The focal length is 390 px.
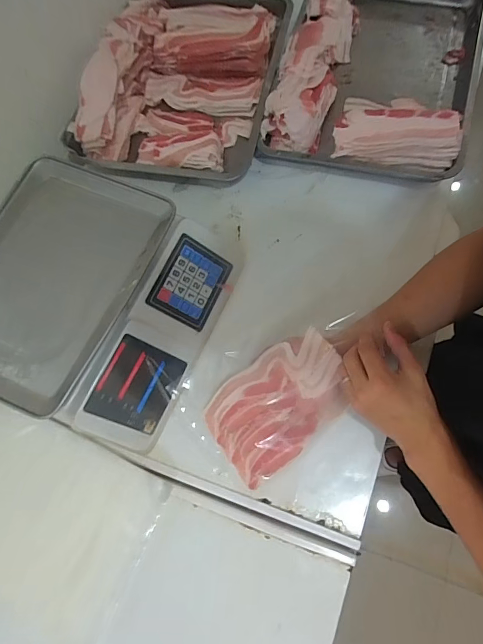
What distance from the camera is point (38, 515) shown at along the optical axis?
55.5cm

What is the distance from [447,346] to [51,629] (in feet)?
1.989

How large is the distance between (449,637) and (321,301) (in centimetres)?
194.4

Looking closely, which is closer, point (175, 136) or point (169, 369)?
point (169, 369)

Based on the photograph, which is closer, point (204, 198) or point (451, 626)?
point (204, 198)

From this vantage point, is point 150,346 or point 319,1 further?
point 319,1

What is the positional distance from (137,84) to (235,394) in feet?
2.004

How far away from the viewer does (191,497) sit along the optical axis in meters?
0.534

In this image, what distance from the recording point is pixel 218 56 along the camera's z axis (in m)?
0.722

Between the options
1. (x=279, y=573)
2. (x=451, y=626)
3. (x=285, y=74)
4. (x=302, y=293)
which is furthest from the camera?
(x=451, y=626)

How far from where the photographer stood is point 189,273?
59.1cm

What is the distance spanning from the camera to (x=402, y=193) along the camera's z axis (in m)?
0.631

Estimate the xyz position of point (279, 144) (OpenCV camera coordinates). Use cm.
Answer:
(6.8, -30.1, 66.2)

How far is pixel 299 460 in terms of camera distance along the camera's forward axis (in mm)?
520

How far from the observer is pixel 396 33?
706mm

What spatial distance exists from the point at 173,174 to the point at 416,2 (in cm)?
57.9

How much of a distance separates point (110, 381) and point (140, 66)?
0.596 m

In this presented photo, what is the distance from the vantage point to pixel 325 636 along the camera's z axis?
0.459 m

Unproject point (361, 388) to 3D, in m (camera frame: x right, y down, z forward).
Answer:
(0.135, 0.074, 0.420)

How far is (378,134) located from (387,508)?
3.962 ft

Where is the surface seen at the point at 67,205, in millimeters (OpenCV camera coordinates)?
(-244, -167, 599)

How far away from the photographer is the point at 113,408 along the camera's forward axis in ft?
1.767

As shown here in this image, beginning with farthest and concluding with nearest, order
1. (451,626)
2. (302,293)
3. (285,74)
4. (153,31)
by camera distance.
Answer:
1. (451,626)
2. (153,31)
3. (285,74)
4. (302,293)
